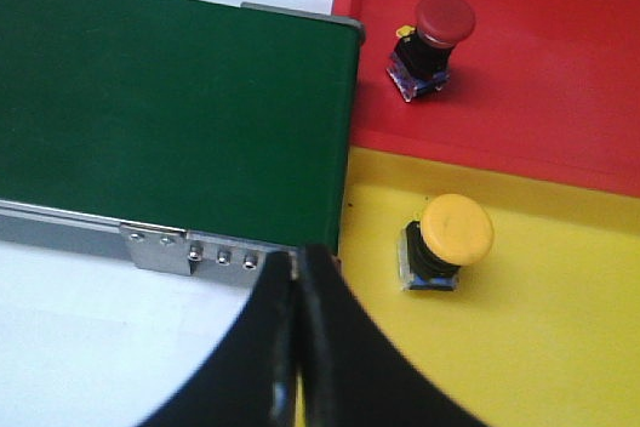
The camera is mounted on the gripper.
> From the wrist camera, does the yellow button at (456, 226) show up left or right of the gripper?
right
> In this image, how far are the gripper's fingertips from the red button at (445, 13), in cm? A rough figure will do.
29 centimetres
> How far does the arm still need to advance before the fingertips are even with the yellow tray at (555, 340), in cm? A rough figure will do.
19 centimetres
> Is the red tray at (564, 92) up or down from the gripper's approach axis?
down
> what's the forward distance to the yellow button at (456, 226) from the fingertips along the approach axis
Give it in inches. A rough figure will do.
7 inches
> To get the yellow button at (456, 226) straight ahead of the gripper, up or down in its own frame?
down
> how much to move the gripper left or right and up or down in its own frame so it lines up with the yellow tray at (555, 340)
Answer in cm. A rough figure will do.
right: 15 centimetres, down: 17 centimetres
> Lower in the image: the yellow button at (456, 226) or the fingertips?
the fingertips
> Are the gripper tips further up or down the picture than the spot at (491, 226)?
down
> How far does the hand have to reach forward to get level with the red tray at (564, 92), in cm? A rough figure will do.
33 centimetres
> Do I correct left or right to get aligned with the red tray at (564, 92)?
right
